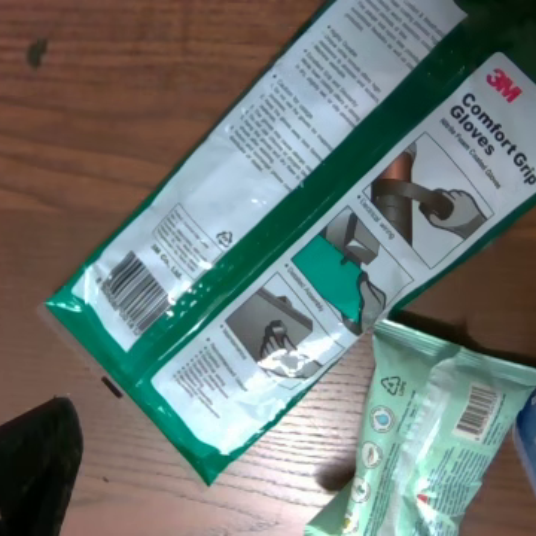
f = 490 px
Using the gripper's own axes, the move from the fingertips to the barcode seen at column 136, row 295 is 98 mm left, 50 mm down and 155 mm forward.
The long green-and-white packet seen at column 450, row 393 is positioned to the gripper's right.
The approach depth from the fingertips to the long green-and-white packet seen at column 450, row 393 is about 117 mm.
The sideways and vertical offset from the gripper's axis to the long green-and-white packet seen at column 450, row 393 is 64 mm right and 84 mm down.
